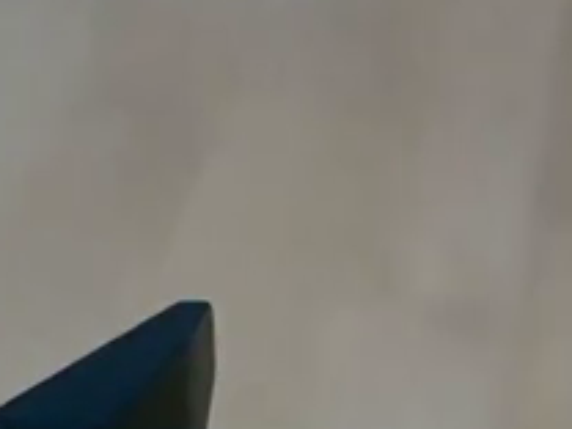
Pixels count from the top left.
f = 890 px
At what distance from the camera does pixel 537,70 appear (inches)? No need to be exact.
The depth is 11 in.
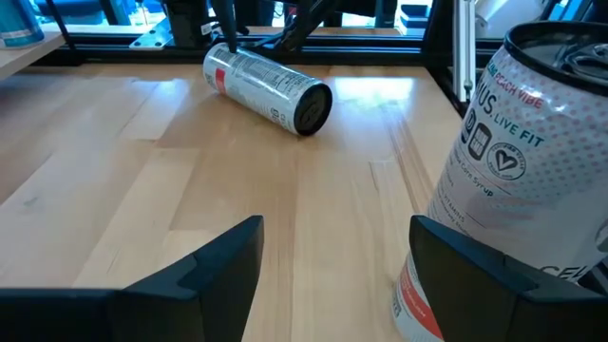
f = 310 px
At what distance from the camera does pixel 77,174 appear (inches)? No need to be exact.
The depth is 11 in.
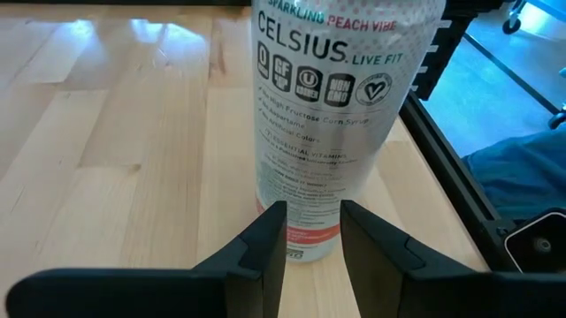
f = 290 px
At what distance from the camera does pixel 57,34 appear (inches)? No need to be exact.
The depth is 13 in.
